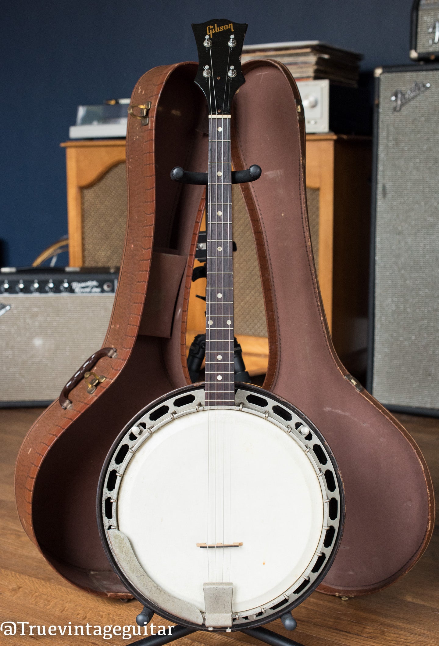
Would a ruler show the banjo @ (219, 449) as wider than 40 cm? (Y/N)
N
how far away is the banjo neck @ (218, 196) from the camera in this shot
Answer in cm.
Estimated at 137.7 cm.
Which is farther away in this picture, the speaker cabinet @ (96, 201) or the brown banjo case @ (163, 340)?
It's the speaker cabinet.
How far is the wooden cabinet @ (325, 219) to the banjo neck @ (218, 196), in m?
Somewhere around 1.011 m.
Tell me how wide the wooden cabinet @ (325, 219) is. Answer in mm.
Around 786 mm, I'd say.
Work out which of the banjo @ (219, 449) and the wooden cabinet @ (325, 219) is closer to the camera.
The banjo sits closer.
